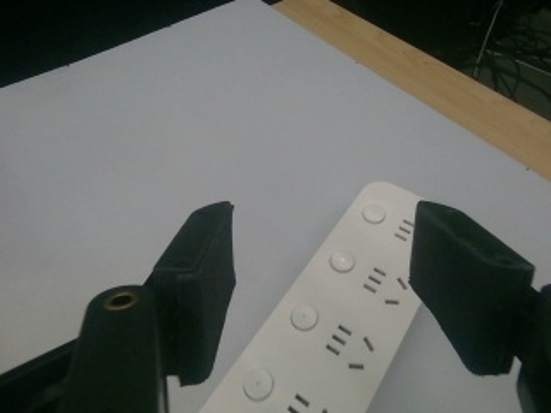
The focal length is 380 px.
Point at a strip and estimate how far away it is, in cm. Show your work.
Pixel: (331, 317)
Edge pixels: (290, 290), (390, 363)
Apparent size = sqrt((390 - 290)**2 + (363 - 290)**2) = 124 px
True size ~ 6.6 cm
Depth = focal length * true size / apparent size = 380 * 6.6 / 124 = 20.2 cm
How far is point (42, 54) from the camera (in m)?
0.41
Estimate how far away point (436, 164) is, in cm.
31.8
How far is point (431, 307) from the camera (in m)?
0.09
